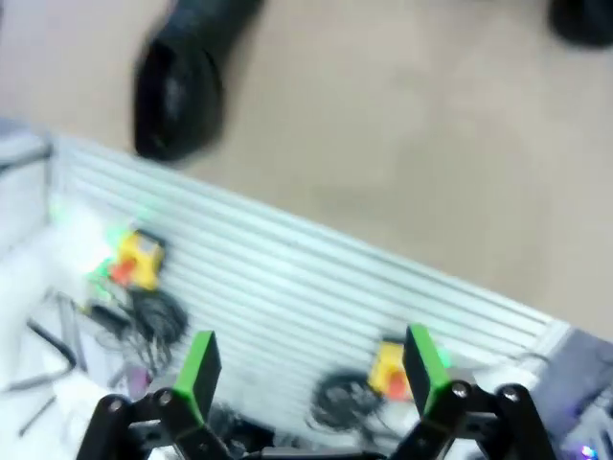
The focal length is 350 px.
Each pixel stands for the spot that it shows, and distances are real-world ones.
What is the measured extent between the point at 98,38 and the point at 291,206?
1.043 ft

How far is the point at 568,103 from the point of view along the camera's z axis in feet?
0.819

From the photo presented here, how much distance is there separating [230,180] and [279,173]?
0.184 ft

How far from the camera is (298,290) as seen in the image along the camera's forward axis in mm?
573

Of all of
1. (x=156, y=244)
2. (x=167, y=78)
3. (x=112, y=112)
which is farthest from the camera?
(x=156, y=244)

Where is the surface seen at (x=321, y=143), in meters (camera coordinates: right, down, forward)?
(0.014, -0.089, 0.325)

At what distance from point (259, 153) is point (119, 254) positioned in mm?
365

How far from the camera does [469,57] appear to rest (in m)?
0.260

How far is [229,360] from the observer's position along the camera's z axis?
0.690 metres

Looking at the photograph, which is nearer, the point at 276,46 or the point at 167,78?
the point at 167,78

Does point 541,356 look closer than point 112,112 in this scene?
No

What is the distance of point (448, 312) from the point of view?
20.77 inches

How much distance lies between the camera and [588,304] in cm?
32.8

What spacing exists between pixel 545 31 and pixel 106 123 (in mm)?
490

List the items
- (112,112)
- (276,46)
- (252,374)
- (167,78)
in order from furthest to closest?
(252,374) > (112,112) > (276,46) > (167,78)

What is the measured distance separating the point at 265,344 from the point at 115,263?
0.316m

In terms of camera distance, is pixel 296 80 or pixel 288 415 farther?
pixel 288 415

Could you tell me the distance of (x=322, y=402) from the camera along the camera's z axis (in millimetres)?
635

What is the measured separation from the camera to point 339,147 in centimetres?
32.4

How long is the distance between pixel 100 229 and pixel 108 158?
13.9 cm

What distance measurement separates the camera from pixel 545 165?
11.08 inches

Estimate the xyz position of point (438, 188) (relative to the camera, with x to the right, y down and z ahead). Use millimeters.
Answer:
(127, -46, 319)

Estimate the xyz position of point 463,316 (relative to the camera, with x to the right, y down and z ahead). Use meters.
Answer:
(0.259, 0.133, 0.525)
